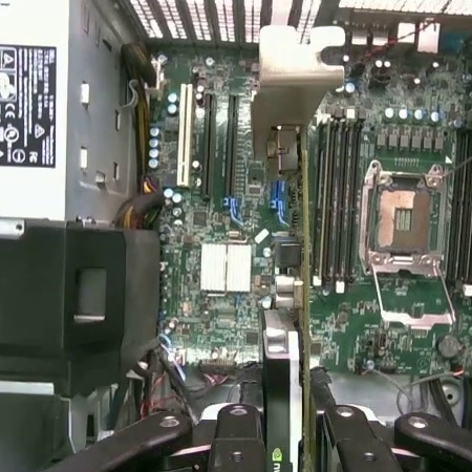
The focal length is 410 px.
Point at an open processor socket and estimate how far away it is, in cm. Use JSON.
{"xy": [412, 215], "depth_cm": 37.1}
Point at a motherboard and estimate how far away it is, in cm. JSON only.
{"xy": [230, 267], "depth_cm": 36.7}
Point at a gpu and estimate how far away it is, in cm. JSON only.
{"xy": [281, 393], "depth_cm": 12.7}
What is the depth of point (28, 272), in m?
0.225
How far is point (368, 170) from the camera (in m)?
0.368
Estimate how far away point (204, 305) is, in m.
0.374
